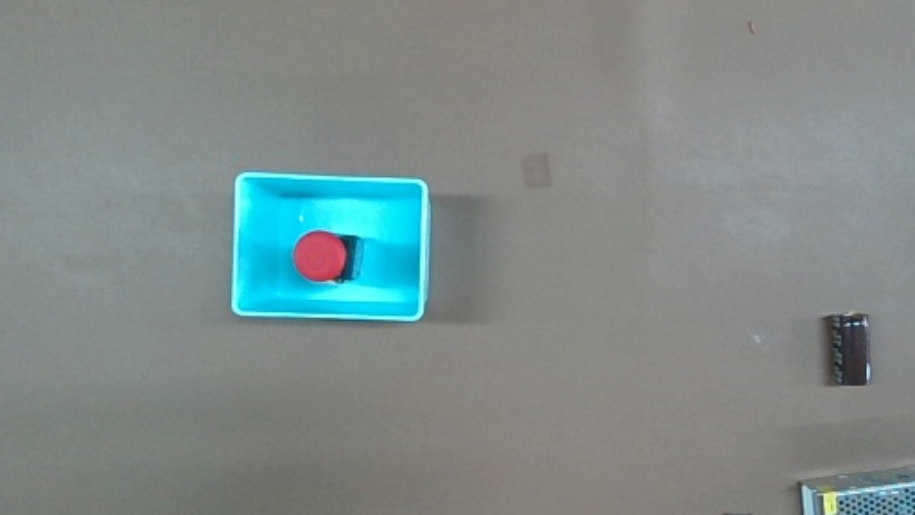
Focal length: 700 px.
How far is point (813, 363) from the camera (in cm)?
62.6
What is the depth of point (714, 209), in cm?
62.0
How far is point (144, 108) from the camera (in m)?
0.59
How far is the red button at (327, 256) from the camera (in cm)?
51.9
